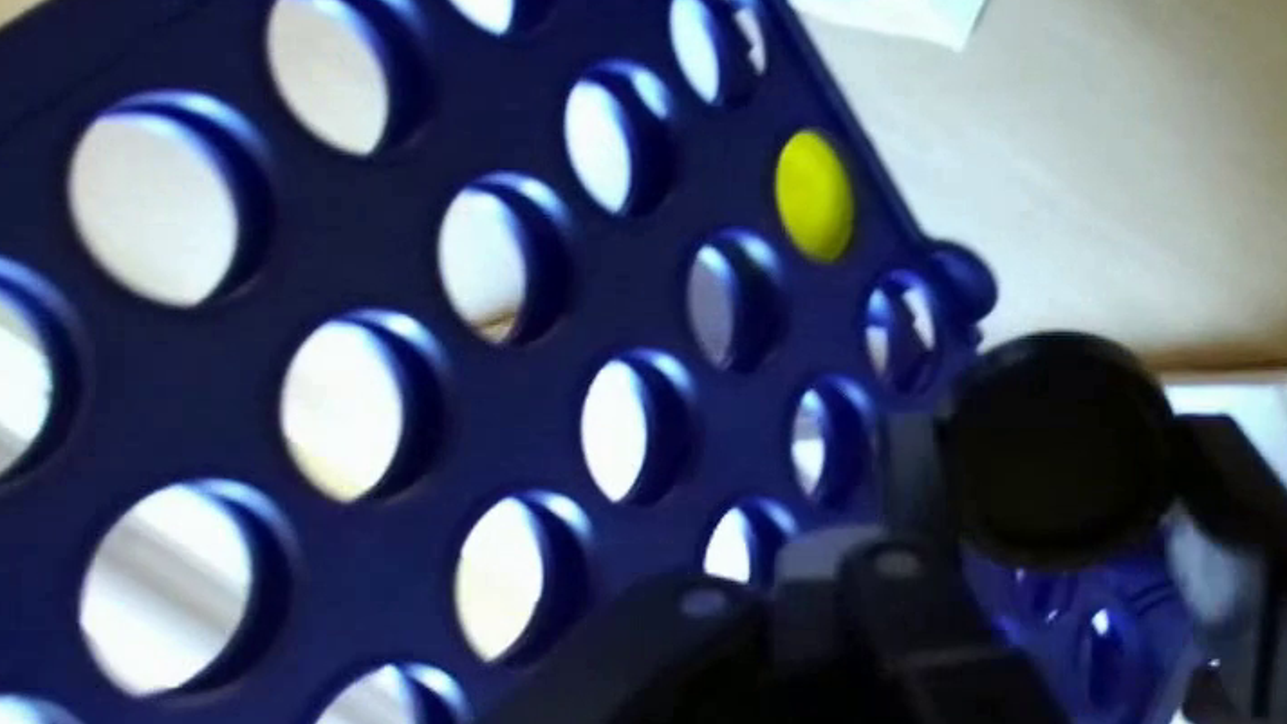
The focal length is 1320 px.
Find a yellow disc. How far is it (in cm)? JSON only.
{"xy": [813, 179], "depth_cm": 26.0}
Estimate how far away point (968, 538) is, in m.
0.16
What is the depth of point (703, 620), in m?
0.12
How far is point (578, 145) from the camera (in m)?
0.22
